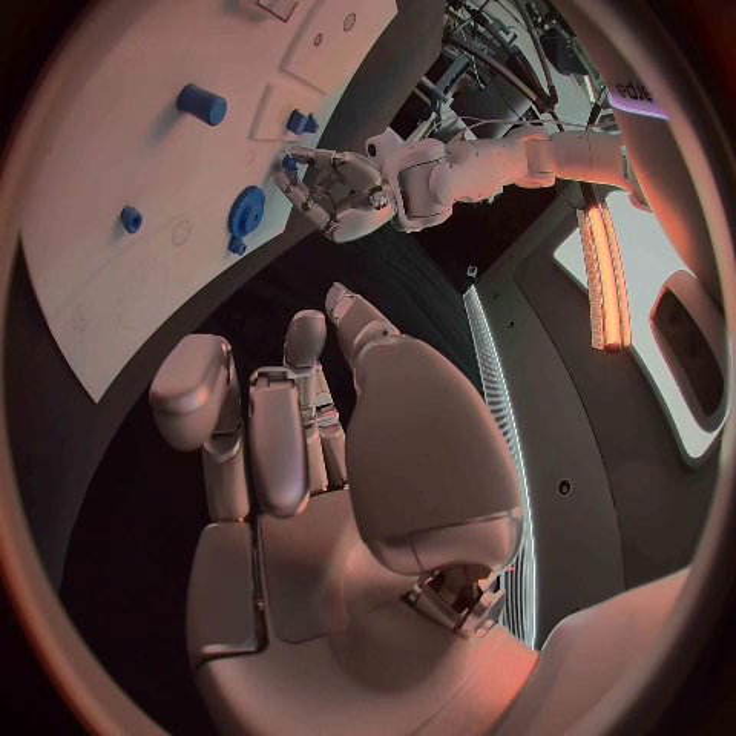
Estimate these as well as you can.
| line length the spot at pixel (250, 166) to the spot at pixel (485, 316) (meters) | 2.9 |
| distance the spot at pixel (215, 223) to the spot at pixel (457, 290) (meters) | 3.4 |
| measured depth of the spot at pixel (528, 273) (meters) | 2.0 |
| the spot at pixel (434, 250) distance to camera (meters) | 2.7 |
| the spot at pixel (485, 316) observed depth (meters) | 2.5 |
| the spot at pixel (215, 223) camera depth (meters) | 0.2 |
